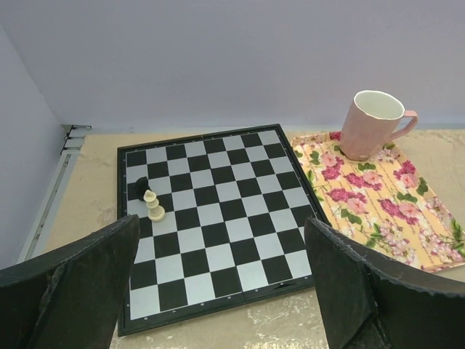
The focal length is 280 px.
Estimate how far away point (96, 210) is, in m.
0.46
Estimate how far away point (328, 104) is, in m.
0.60
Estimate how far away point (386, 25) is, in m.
0.47
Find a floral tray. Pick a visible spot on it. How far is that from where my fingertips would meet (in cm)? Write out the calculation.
Where the fingertips would meet: pixel (221, 223), depth ≈ 14.8 cm
Floral tray: pixel (378, 201), depth ≈ 48.5 cm
Forward = object depth - fingertip depth = 48.5 - 14.8 = 33.7 cm
Right of the fingertips ≈ 25.2 cm
Down from the fingertips ≈ 1.8 cm
Straight-line distance = √(forward² + right² + down²) = √(33.7² + 25.2² + 1.8²) = 42.1 cm
